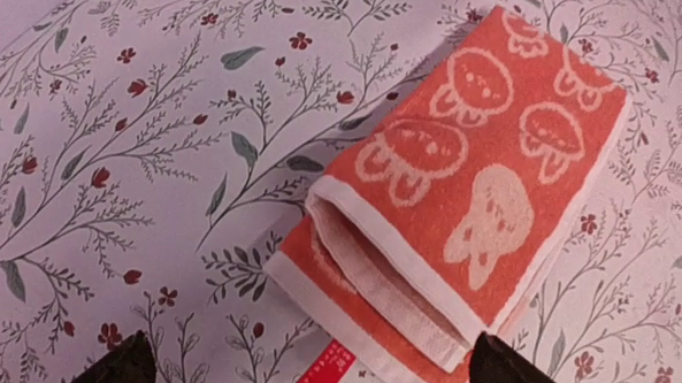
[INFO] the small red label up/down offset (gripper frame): Down 71 millimeters
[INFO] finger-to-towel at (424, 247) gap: 94 millimeters
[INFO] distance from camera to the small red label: 160 millimeters
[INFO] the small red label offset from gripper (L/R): Right 4 millimeters
